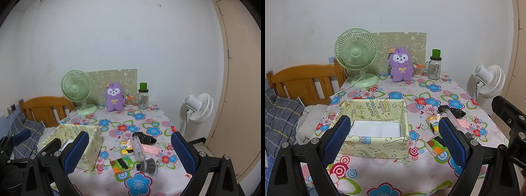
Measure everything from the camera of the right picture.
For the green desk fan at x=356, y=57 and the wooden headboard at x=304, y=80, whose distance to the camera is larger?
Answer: wooden headboard
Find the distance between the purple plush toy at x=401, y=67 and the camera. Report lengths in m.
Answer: 0.688
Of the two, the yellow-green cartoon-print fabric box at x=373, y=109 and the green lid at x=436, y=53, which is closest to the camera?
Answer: yellow-green cartoon-print fabric box
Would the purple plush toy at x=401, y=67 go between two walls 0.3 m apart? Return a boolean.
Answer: True
